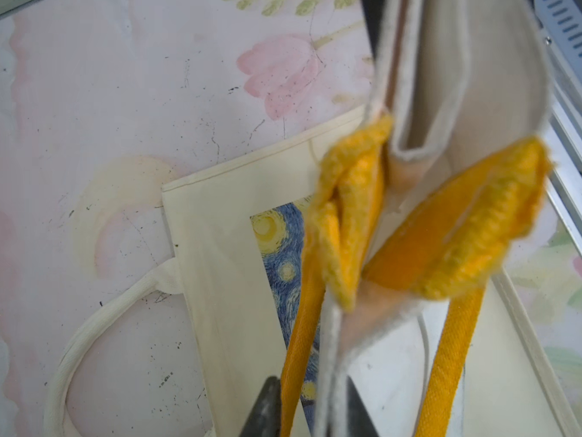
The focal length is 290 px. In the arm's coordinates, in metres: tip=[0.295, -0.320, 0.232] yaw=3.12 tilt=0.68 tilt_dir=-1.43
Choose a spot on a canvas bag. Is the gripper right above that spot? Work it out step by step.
Canvas bag: at (280, 168)
Going straight down, the gripper lands at: (335, 322)
Gap right in the picture ~ -0.058 m
Gap up in the picture ~ 0.160 m
Picture right, in the arm's axes = (cos(yaw), sin(yaw)) = (cos(3.12), sin(3.12)) = (-1.000, 0.022)
Picture up, in the arm's axes = (-sin(yaw), cos(yaw)) = (-0.022, -1.000)
Move = gap right * picture right + gap up * picture up = -0.058 * (-1.000, 0.022) + 0.160 * (-0.022, -1.000) = (0.054, -0.161) m
Target = tip + move = (0.295, -0.320) + (0.054, -0.161) = (0.349, -0.481) m
Distance to move = sqrt(0.054**2 + (-0.161)**2) = 0.170 m
Lined up (within 0.02 m)? 0.170 >= 0.02, so no
